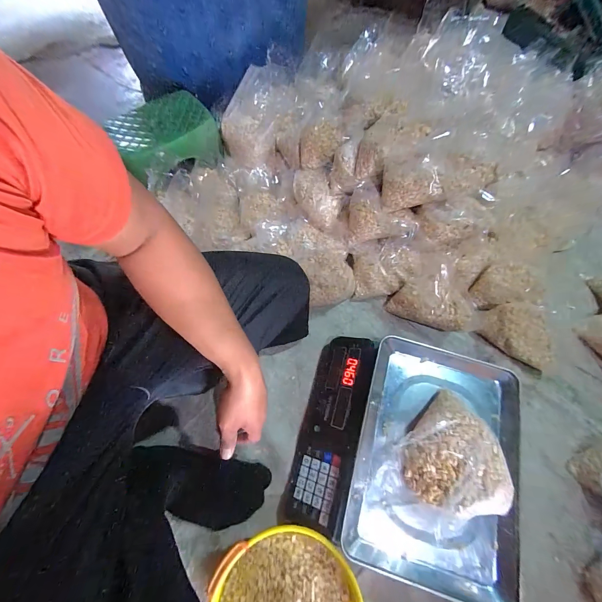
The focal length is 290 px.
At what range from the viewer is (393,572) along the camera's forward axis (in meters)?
0.38

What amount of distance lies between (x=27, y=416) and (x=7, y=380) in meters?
0.03

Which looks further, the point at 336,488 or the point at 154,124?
the point at 154,124

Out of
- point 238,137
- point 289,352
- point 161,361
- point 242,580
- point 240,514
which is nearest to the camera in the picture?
point 161,361

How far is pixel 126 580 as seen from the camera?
0.23 meters

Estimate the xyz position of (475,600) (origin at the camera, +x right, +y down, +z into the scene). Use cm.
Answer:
(22.6, 38.7, 37.5)

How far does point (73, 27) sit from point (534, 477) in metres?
1.91

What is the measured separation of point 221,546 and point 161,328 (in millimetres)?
384

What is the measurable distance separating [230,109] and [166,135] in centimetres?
16.5

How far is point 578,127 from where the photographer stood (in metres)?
0.81

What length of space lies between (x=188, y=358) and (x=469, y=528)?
1.540ft

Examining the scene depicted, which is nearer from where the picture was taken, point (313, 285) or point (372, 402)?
point (372, 402)

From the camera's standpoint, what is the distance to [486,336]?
0.60m

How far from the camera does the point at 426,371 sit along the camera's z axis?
50.2 cm

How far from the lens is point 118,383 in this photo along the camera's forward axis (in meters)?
0.33

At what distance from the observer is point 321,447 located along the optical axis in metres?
0.50

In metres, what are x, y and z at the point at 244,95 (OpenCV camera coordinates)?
(-0.134, -0.491, 0.695)

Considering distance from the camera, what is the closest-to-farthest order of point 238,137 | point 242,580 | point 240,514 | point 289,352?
1. point 242,580
2. point 240,514
3. point 289,352
4. point 238,137

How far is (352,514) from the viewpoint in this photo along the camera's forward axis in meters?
0.41

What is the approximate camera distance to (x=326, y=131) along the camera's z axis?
0.66m

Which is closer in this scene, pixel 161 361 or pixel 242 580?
pixel 161 361

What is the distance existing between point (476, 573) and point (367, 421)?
0.23m

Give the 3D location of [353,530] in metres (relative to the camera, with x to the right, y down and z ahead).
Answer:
(0.073, 0.317, 0.401)
